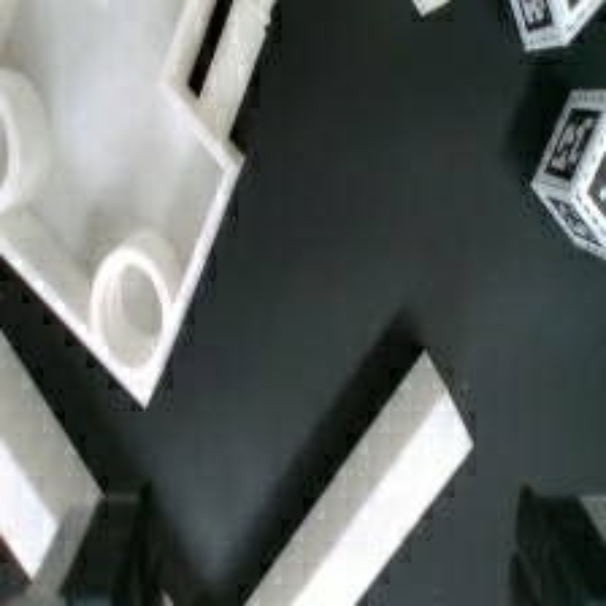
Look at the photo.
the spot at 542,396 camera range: 226 mm
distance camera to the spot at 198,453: 220 mm
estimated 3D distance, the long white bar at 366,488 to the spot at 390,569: 53 mm
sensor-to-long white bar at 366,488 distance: 200 mm
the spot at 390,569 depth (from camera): 236 mm
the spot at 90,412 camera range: 214 mm
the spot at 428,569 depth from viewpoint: 238 mm
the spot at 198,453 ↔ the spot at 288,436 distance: 46 mm
